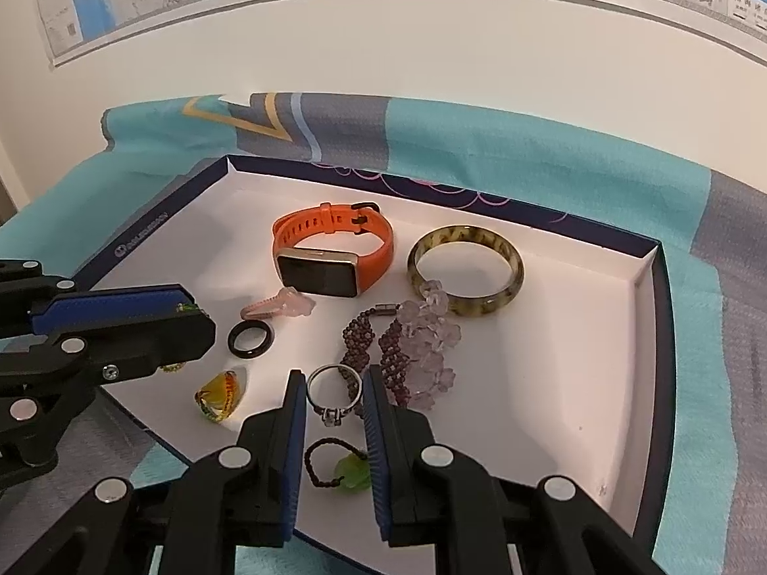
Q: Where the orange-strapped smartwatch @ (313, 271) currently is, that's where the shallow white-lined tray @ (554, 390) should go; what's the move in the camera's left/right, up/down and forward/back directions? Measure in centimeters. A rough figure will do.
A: left 10, then up 5, then forward 5
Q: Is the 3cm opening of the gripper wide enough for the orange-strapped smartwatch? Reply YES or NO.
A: NO
